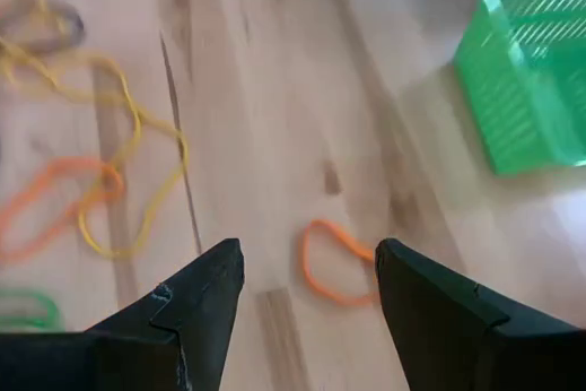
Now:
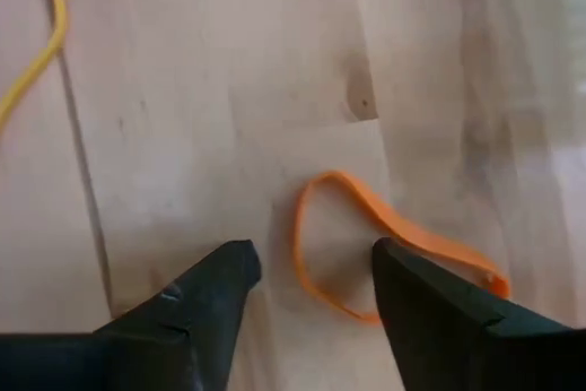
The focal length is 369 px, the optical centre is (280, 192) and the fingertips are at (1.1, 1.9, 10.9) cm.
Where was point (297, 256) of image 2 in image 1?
[306, 272]
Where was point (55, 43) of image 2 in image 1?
[182, 169]
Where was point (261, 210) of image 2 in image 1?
[284, 246]
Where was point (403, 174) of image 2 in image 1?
[359, 223]
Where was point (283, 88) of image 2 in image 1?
[292, 180]
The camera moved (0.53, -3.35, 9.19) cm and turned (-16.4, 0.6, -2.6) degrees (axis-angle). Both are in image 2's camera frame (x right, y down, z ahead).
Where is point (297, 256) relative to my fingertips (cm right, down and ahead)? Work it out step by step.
Same point in image 1: (306, 272)
Lens distortion: small
Corrected for the turn = (306, 272) rotated by (16.4, -0.6, 2.6) degrees = (300, 166)
Parallax in y = 166 − 256 = -90 px
Pixels from centre = 166 − 192 = -26 px
Depth = (focal length × move down − pixels from centre × move ahead) ÷ parallax = (369 × (-3.35) − (-26) × 9.19) ÷ (-90) = (-1236.15 − (-238.94)) ÷ (-90) = -997.21 ÷ (-90) = 11.1 cm
Right of the camera = (x − centre x) × depth ÷ focal length = (297 − 280) × 11.1 ÷ 369 = 0.5 cm
Down from the camera = (y − centre y) × depth ÷ focal length = (256 − 192) × 11.1 ÷ 369 = 1.9 cm
Offset = (right, down, depth) − fingertips = (0.5, 1.9, 11.1) − (1.1, 1.9, 10.9) = (-0.6, 0.0, 0.2) cm
If I closed now, would that point be between the fingertips? yes
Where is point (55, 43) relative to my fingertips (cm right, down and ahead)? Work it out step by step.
Same point in image 1: (182, 169)
Lens distortion: small
Corrected for the turn = (182, 169) rotated by (16.4, -0.6, 2.6) degrees = (175, 53)
Parallax in x = 175 − 55 = 120 px
Pixels from centre = 175 − 280 = -105 px
Depth = (focal length × move right − pixels from centre × move ahead) ÷ parallax = (369 × 0.53 − (-105) × 9.19) ÷ 120 = (195.57 − (-964.95)) ÷ 120 = 1160.52 ÷ 120 = 9.7 cm
Right of the camera = (x − centre x) × depth ÷ focal length = (55 − 280) × 9.7 ÷ 369 = -5.9 cm
Down from the camera = (y − centre y) × depth ÷ focal length = (43 − 192) × 9.7 ÷ 369 = -3.9 cm
Offset = (right, down, depth) − fingertips = (-5.9, -3.9, 9.7) − (1.1, 1.9, 10.9) = (-7.0, -5.8, -1.2) cm
If I closed now, would that point be between the fingertips? no
